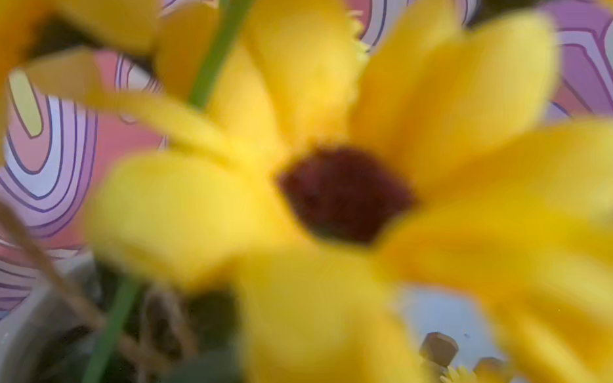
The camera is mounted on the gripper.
How much farther away does the point at (605, 91) sit than the point at (30, 197)? A rough figure will do. 24 centimetres
Depth of the point at (45, 150) from the viewer? A rough figure will do. 46 centimetres
What is the distance between the camera and the point at (58, 139)? A rough figure will do. 48 centimetres
Less than 88 centimetres between the lens and the point at (60, 124)? Yes
Report the depth value at the point at (492, 301). A rough figure will do. 8 centimetres
How far off is the point at (605, 91) from the point at (60, 124)? A rough figure will do. 71 centimetres
